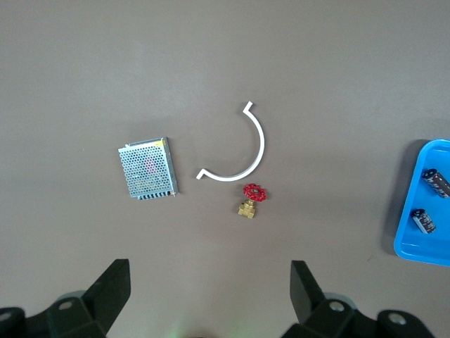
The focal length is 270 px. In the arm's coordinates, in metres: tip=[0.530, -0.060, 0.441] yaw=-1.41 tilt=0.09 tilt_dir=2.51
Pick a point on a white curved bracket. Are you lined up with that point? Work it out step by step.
White curved bracket: at (223, 179)
Going straight down, the gripper lands at: (235, 169)
Gap right in the image: about -0.025 m
Gap up in the image: about -0.017 m
Image right, in the arm's axes = (cos(yaw), sin(yaw)) = (cos(-1.41), sin(-1.41)) = (0.160, -0.987)
Image up, in the arm's axes = (-sin(yaw), cos(yaw)) = (0.987, 0.160)
Move = gap right * image right + gap up * image up = -0.025 * (0.160, -0.987) + (-0.017) * (0.987, 0.160) = (-0.021, 0.022) m
New position = tip + move = (0.530, -0.060) + (-0.021, 0.022) = (0.509, -0.038) m
Distance to move = sqrt((-0.021)^2 + 0.022^2) = 0.030 m
Lined up (within 0.02 m)? 0.030 >= 0.02, so no
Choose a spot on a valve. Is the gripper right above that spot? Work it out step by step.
Valve: at (254, 191)
Going straight down, the gripper lands at: (235, 169)
Gap right in the image: about 0.039 m
Gap up in the image: about -0.044 m
Image right, in the arm's axes = (cos(yaw), sin(yaw)) = (cos(-1.41), sin(-1.41)) = (0.160, -0.987)
Image up, in the arm's axes = (-sin(yaw), cos(yaw)) = (0.987, 0.160)
Move = gap right * image right + gap up * image up = 0.039 * (0.160, -0.987) + (-0.044) * (0.987, 0.160) = (-0.037, -0.046) m
New position = tip + move = (0.530, -0.060) + (-0.037, -0.046) = (0.493, -0.106) m
Distance to move = sqrt((-0.037)^2 + (-0.046)^2) = 0.059 m
Lined up (within 0.02 m)? 0.059 >= 0.02, so no
